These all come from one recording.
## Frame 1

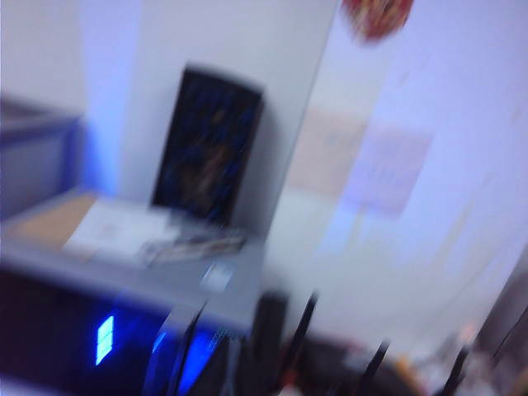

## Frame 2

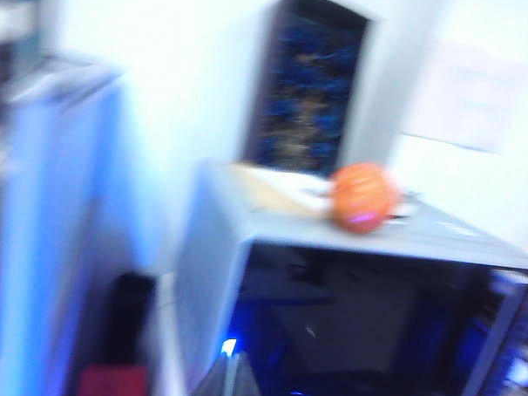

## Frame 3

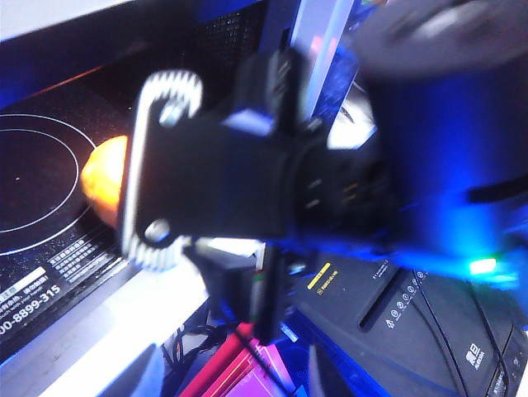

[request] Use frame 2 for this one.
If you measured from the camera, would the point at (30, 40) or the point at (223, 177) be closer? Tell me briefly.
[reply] The point at (223, 177), I think.
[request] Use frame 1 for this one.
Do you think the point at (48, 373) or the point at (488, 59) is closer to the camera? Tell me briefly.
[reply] The closer one is the point at (48, 373).
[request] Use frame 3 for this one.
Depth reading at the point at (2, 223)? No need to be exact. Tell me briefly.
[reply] It's 31cm away.
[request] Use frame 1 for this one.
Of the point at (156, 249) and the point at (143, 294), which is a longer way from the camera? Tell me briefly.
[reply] It would be the point at (156, 249).
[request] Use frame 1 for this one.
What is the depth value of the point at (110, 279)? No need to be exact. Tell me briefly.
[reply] Roughly 57cm from the viewpoint.
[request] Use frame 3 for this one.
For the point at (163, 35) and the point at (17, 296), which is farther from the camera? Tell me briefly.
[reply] The point at (17, 296) is farther.
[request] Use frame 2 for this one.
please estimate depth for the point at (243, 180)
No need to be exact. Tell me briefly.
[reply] About 54cm.
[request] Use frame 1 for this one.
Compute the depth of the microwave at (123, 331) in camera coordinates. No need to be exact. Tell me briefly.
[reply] Estimated at 57cm.
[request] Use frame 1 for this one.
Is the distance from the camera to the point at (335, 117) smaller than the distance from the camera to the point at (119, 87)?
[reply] Yes.
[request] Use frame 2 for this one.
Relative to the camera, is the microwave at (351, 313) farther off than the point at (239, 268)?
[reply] Yes.
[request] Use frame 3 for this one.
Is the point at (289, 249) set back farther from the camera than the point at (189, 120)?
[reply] Yes.
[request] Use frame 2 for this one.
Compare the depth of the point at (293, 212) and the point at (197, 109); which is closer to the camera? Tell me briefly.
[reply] the point at (293, 212)
